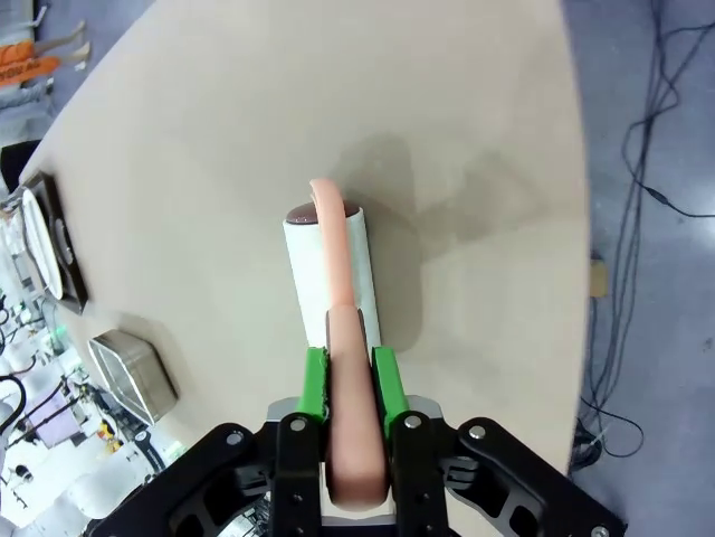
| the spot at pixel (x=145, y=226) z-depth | 40.1 centimeters |
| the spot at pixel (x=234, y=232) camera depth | 31.5 centimeters |
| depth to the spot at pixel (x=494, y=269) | 20.8 centimeters |
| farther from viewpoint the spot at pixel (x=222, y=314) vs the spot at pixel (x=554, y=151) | the spot at pixel (x=222, y=314) |
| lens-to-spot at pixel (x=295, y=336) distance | 32.2 centimeters |
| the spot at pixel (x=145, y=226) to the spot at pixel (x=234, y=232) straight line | 16.0 centimeters |
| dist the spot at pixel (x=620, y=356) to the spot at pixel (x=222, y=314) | 113.8 centimeters |
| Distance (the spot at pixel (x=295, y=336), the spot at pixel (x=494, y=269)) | 17.6 centimeters |
